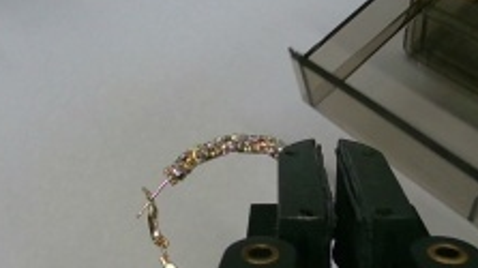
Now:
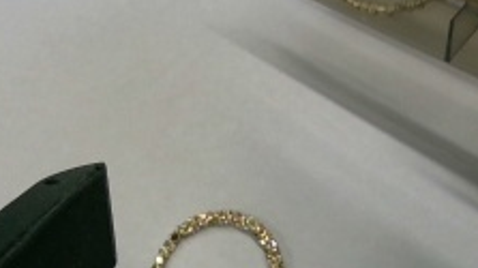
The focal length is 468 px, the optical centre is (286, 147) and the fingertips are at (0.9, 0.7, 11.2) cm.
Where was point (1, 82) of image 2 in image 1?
[50, 158]
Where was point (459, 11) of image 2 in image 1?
out of view
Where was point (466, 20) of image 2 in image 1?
out of view
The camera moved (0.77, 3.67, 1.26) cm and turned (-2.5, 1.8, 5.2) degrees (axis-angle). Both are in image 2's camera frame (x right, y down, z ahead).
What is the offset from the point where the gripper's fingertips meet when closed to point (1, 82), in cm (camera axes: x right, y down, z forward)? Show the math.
In image 1: (50, 158)
Lens distortion: small
Corrected for the turn = (50, 158) rotated by (2.5, -1.8, -5.2) degrees = (33, 160)
Disparity in y = 160 - 82 = 78 px
Pixels from centre = 160 - 147 = 13 px
Depth = (focal length * move down - pixels from centre * move ahead) / disparity = (468 * 3.67 - 13 * 1.26) / 78 = (1717.56 - 16.38) / 78 = 1701.18 / 78 = 21.8 cm
Right of the camera = (x - centre x) * depth / focal length = (1 - 286) * 21.8 / 468 = -13.3 cm
Down from the camera = (y - centre y) * depth / focal length = (82 - 147) * 21.8 / 468 = -3.0 cm
Offset = (right, down, depth) - fingertips = (-13.3, -3.0, 21.8) - (0.9, 0.7, 11.2) = (-14.2, -3.7, 10.6) cm
If I closed now, would that point be between the fingertips? no
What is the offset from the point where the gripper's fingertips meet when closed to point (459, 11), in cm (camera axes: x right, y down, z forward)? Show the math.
In image 1: out of view, so can't triangulate
Depth by eye ≈ 11.7 cm
Right of the camera = (x - centre x) * depth / focal length = (459 - 286) * 11.7 / 468 = 4.3 cm
Down from the camera = (y - centre y) * depth / focal length = (11 - 147) * 11.7 / 468 = -3.4 cm
Offset = (right, down, depth) - fingertips = (4.3, -3.4, 11.7) - (0.9, 0.7, 11.2) = (3.4, -4.1, 0.5) cm
If I closed now, would that point be between the fingertips? no
